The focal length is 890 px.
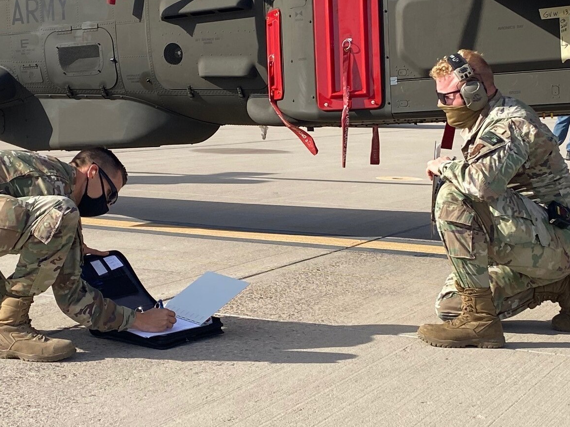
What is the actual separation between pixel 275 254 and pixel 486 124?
2767mm

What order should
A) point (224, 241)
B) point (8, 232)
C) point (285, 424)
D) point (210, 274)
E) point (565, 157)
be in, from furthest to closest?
point (565, 157) → point (224, 241) → point (210, 274) → point (8, 232) → point (285, 424)

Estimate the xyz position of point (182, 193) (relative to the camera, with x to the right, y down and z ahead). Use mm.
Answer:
(-1207, -235, 10462)

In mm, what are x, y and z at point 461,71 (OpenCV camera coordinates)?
(804, -649, 4051)

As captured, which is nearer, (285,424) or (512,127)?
(285,424)

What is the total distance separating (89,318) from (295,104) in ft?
8.41

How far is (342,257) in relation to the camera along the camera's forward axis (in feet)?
20.8

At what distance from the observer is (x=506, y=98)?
13.5 feet

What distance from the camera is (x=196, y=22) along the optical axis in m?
6.60

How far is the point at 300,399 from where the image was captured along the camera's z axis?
340 cm

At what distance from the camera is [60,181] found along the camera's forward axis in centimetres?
404

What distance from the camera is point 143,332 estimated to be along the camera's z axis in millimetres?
4137

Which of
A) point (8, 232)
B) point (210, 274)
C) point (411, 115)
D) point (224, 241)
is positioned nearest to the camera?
point (8, 232)

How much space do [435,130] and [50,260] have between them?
22.7 meters

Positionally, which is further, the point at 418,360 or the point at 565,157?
the point at 565,157

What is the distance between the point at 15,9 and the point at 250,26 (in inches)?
90.1

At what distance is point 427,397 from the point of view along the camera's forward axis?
11.2ft

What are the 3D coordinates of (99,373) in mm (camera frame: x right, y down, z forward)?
(-777, 670, 3751)

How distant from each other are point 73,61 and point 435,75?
3.93 meters

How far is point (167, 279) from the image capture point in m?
5.63

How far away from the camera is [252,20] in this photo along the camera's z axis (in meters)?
6.39

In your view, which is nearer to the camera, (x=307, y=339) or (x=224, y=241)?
(x=307, y=339)

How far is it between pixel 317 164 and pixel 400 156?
7.53 feet
